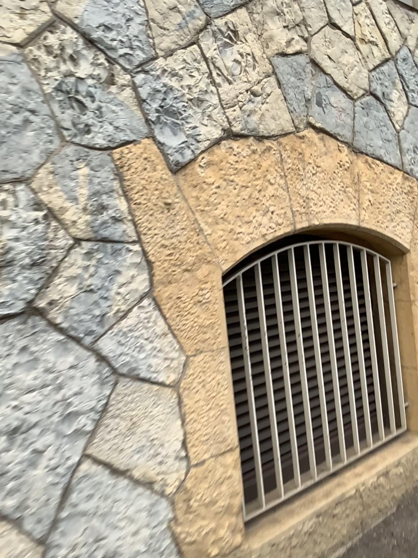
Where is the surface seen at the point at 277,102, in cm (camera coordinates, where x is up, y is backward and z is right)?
(71, -209, 28)

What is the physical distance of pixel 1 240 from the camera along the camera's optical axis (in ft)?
4.43

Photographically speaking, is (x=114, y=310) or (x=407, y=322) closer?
(x=114, y=310)

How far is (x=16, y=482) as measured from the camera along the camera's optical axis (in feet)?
4.42

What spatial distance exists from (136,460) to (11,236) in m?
0.75

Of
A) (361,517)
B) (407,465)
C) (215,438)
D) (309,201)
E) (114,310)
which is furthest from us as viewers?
(407,465)

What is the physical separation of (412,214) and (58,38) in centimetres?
203

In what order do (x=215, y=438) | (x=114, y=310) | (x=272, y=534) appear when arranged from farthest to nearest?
(x=272, y=534) > (x=215, y=438) > (x=114, y=310)

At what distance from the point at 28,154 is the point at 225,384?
0.99 m

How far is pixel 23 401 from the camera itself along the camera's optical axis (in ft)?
4.50

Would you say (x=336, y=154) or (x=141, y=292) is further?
(x=336, y=154)

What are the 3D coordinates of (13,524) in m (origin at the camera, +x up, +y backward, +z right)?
(-0.62, -1.34, -0.49)

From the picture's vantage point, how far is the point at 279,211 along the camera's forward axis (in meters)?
2.07

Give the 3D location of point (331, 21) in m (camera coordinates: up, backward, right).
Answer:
(1.18, -2.37, 0.56)

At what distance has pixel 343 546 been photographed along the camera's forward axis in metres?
2.22

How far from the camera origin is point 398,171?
2685 mm

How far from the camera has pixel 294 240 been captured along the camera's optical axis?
231cm

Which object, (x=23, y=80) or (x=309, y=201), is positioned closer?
(x=23, y=80)

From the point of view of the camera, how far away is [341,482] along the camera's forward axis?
235cm

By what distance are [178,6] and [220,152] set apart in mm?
510

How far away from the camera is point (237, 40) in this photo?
1971 millimetres

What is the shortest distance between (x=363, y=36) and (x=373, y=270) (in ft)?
3.79

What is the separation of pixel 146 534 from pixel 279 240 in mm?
1225
